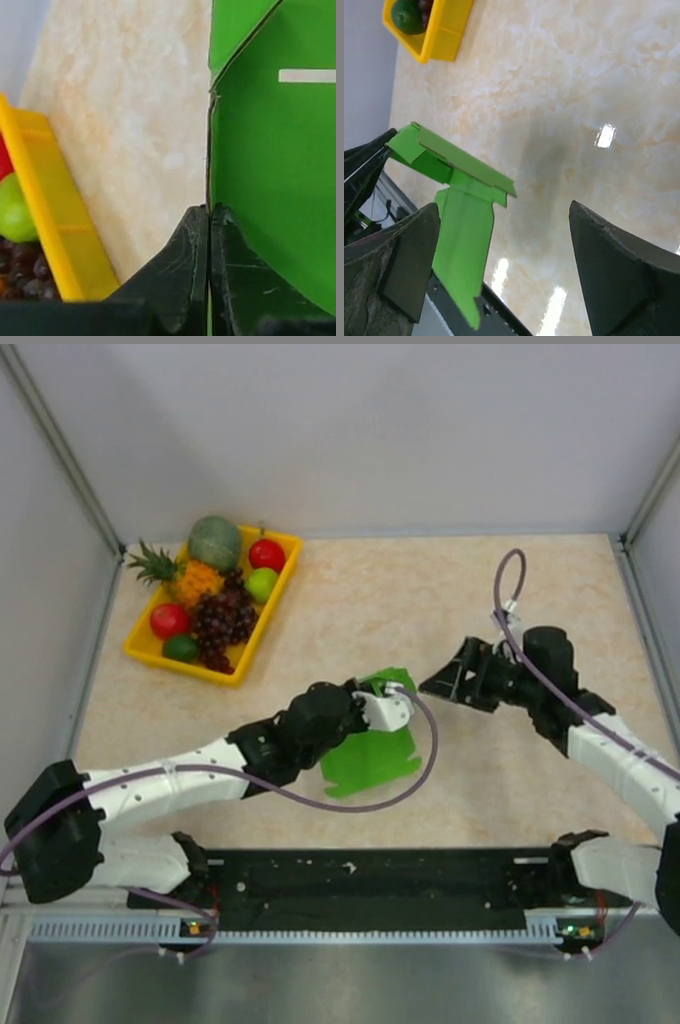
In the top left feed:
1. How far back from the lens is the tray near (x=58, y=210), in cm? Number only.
46.0
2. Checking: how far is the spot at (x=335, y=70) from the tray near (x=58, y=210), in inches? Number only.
13.7
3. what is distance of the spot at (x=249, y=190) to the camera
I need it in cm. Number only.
16.2
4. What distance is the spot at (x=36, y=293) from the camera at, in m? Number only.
0.436
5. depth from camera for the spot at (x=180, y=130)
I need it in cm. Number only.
40.2
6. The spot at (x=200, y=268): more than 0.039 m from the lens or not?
Yes
